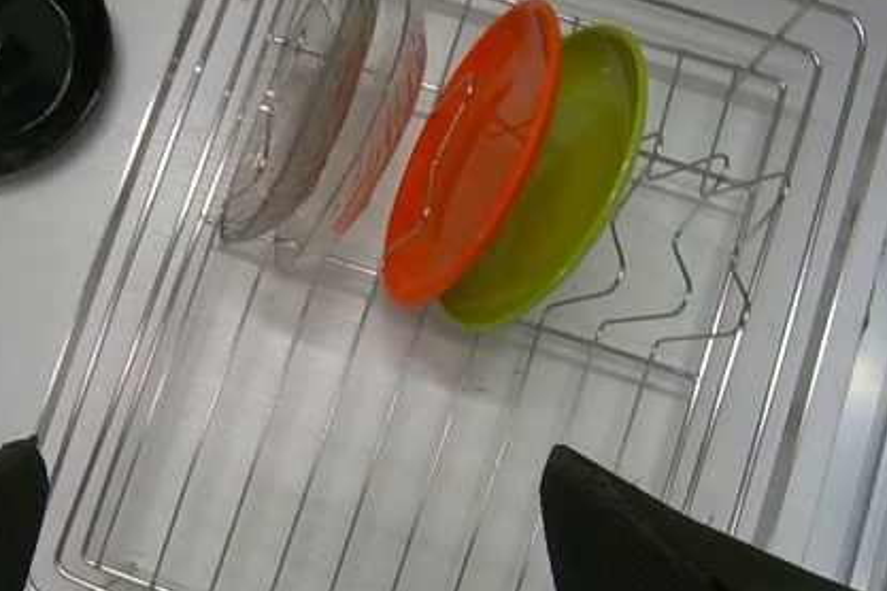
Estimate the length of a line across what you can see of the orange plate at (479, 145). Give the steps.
Real size ≈ 14.4 cm
Edges: (400, 303), (549, 5)
Apparent size = sqrt((549 - 400)^2 + (303 - 5)^2) = 333 px
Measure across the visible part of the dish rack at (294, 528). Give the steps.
Real size ≈ 40.2 cm
Edges: (121, 188), (799, 420)
Apparent size = sqrt((799 - 121)^2 + (420 - 188)^2) = 717 px
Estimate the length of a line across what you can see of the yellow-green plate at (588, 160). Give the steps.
Real size ≈ 13.4 cm
Edges: (494, 326), (632, 36)
Apparent size = sqrt((632 - 494)^2 + (326 - 36)^2) = 321 px
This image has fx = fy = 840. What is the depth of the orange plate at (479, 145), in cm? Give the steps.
Depth = focal length * real size / apparent size = 840 * 14.4 / 333 = 36.3 cm
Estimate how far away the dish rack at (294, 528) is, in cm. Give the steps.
Depth = focal length * real size / apparent size = 840 * 40.2 / 717 = 47.1 cm
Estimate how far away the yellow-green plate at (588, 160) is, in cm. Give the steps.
Depth = focal length * real size / apparent size = 840 * 13.4 / 321 = 35.1 cm
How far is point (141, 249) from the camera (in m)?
0.48
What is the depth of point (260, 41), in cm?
48.5
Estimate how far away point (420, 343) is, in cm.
46.5
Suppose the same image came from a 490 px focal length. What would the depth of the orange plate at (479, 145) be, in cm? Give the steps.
Depth = focal length * real size / apparent size = 490 * 14.4 / 333 = 21.2 cm
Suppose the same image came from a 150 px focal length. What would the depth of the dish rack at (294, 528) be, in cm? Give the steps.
Depth = focal length * real size / apparent size = 150 * 40.2 / 717 = 8.4 cm
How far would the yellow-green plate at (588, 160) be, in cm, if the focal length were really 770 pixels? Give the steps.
Depth = focal length * real size / apparent size = 770 * 13.4 / 321 = 32.1 cm
